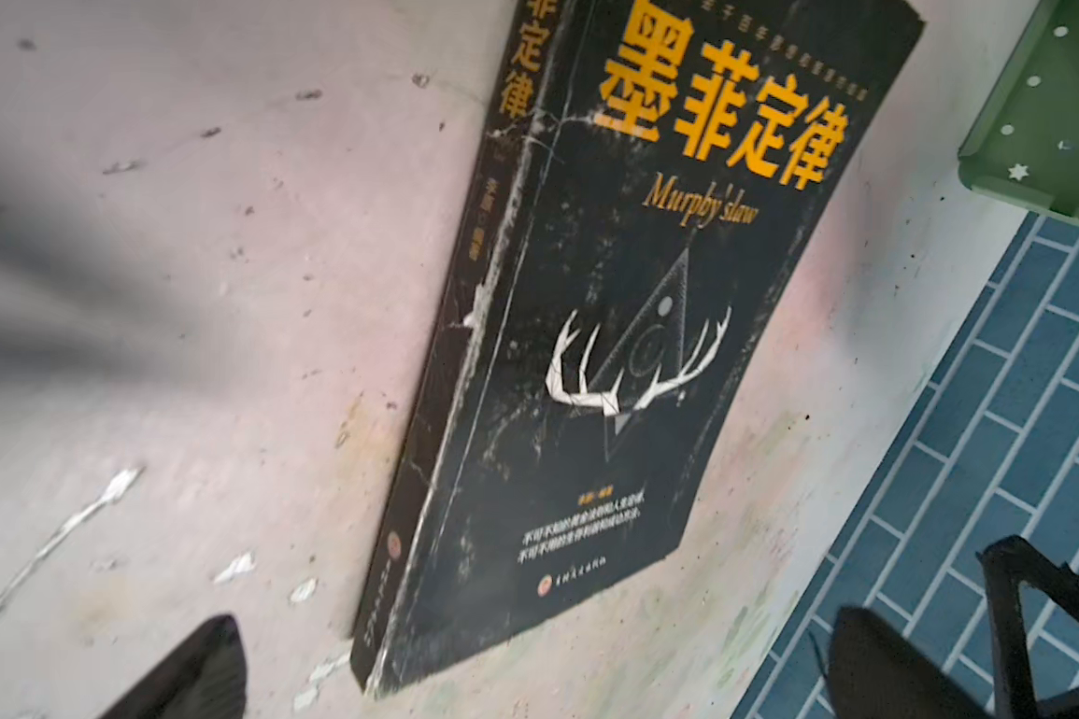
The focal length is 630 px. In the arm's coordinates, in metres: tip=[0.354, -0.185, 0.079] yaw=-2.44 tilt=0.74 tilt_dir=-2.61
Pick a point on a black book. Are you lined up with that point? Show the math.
Black book: at (640, 263)
Going straight down, the gripper lands at: (314, 391)
Error right in the image: about 0.087 m
Error up in the image: about 0.002 m
Image right, in the arm's axes = (cos(yaw), sin(yaw)) = (cos(-2.44), sin(-2.44)) = (-0.764, -0.645)
Image up, in the arm's axes = (-sin(yaw), cos(yaw)) = (0.645, -0.764)
Move = error right * image right + error up * image up = 0.087 * (-0.764, -0.645) + 0.002 * (0.645, -0.764) = (-0.065, -0.058) m
Target = tip + move = (0.354, -0.185) + (-0.065, -0.058) = (0.289, -0.243) m
Distance to move = sqrt((-0.065)^2 + (-0.058)^2) = 0.087 m
Lined up (within 0.02 m)? 0.087 >= 0.02, so no
